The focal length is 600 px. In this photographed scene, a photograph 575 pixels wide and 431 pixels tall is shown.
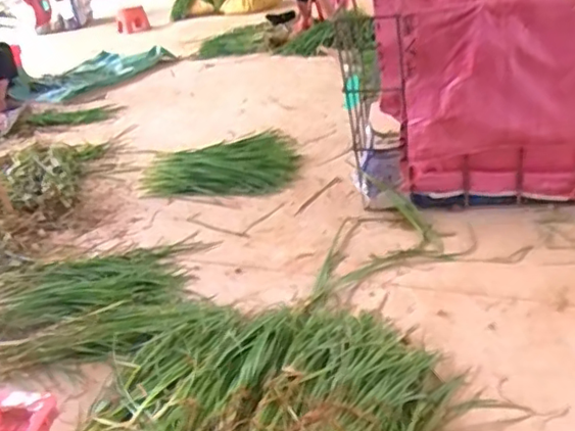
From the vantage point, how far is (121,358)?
127.5 centimetres

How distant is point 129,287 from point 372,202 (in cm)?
73.7

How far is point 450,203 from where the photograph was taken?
1747 mm

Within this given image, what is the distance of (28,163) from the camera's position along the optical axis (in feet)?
7.494

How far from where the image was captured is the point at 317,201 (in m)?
1.904

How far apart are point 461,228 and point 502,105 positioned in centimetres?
33.2

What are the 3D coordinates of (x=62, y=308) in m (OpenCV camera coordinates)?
(-0.545, 0.227, 1.420)

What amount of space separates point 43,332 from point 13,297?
0.219 m

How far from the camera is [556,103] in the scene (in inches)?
61.09

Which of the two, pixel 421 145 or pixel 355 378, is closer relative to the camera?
pixel 355 378

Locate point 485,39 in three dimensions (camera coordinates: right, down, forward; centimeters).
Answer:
(47.7, -42.6, 151.1)

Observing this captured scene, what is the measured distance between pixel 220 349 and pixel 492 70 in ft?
3.164

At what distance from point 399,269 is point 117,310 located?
27.43 inches

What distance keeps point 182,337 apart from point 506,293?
0.728 meters

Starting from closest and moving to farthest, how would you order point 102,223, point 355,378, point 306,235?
point 355,378, point 306,235, point 102,223

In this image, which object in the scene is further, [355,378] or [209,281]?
[209,281]

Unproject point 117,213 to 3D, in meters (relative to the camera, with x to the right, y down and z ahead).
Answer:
(-0.579, -0.004, 2.017)

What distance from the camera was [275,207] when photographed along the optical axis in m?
1.882

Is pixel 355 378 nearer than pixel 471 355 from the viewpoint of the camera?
Yes

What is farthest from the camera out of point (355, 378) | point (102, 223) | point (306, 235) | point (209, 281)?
point (102, 223)

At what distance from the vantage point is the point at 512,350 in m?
1.210

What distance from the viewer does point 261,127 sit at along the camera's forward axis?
2.794m

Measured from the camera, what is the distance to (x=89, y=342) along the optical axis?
1311 millimetres
